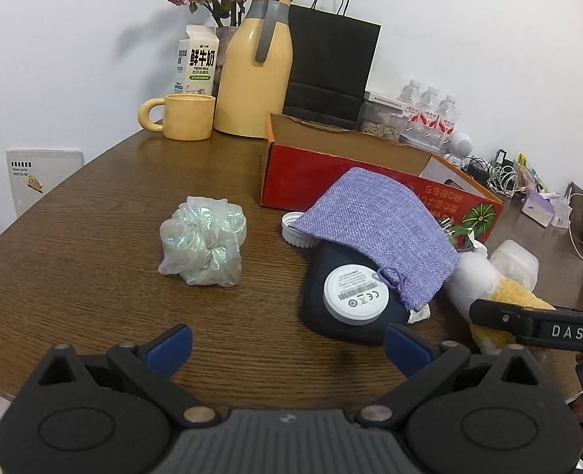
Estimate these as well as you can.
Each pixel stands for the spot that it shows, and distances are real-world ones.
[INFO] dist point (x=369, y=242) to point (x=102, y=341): 7.4 in
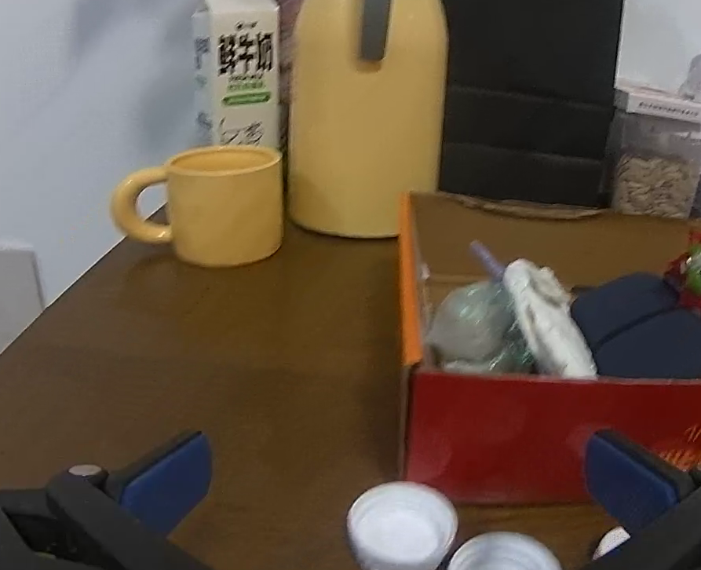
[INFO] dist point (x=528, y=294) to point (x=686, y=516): 8.5 in
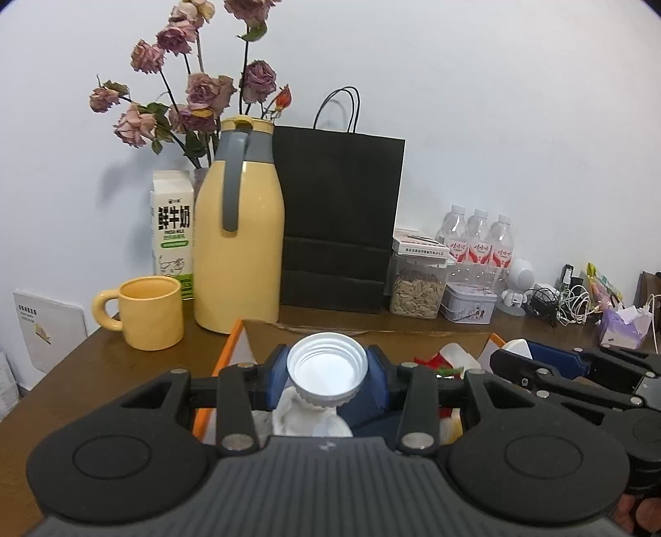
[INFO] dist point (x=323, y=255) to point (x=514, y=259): 19.0 in
